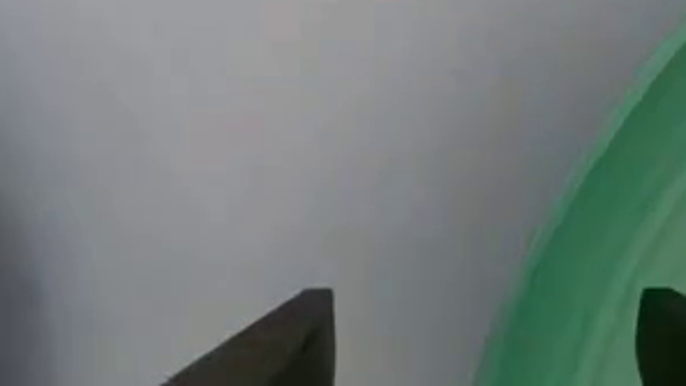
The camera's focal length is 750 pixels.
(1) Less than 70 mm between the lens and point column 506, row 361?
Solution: nope
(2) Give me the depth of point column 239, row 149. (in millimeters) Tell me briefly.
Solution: 149 mm or so.
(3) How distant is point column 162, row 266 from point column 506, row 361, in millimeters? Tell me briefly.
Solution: My estimate is 70 mm.
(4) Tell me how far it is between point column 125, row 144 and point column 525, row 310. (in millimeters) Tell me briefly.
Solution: Estimated: 84 mm.
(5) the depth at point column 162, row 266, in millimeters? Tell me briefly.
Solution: Roughly 152 mm.
